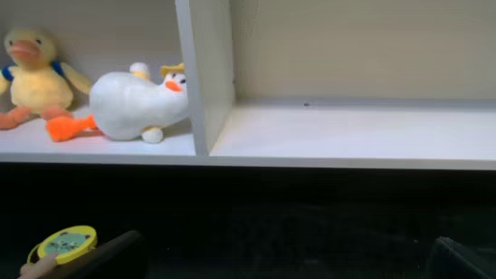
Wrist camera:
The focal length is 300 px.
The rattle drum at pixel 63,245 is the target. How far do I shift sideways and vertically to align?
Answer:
Left 22.5 centimetres / down 15.0 centimetres
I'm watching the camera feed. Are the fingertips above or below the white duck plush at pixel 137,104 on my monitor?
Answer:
Below
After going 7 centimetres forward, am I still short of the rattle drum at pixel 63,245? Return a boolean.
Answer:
True
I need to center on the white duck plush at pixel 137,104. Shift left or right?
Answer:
Left
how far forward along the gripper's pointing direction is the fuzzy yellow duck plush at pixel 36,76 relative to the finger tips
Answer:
28.1 centimetres
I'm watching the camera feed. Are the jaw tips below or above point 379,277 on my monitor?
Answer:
Above
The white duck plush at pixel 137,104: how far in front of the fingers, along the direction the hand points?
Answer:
20.9 centimetres
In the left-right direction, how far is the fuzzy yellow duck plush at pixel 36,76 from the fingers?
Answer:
Left 31.5 centimetres
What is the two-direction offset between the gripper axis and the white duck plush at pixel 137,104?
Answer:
Left 15.7 centimetres / down 3.0 centimetres
